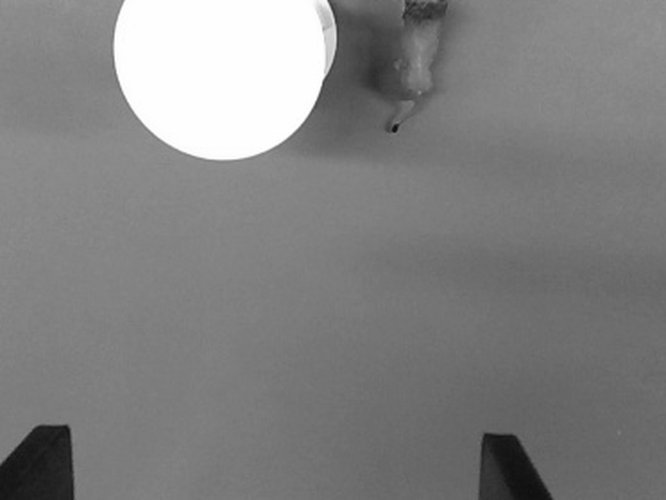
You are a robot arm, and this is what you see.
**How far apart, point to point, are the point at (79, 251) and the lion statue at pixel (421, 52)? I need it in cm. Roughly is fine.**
~36 cm.

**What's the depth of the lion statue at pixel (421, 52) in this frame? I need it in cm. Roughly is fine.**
~54 cm.

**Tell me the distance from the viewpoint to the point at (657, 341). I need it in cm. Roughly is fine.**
~67 cm.

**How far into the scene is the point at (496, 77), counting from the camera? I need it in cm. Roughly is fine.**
~60 cm.

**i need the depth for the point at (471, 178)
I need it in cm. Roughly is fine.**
~62 cm.

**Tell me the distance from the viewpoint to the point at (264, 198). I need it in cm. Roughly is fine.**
~63 cm.

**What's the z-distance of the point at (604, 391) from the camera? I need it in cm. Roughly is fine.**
~69 cm.

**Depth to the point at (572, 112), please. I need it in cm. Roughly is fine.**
~61 cm.

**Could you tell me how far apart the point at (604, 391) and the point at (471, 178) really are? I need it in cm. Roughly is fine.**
~26 cm.

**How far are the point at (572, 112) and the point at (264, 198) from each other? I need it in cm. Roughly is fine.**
~28 cm.

